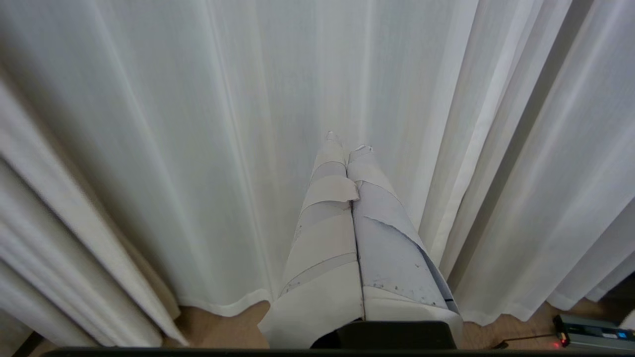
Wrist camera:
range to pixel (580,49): 53.5 centimetres.
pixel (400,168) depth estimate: 68.4 centimetres.
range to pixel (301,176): 71.3 centimetres.
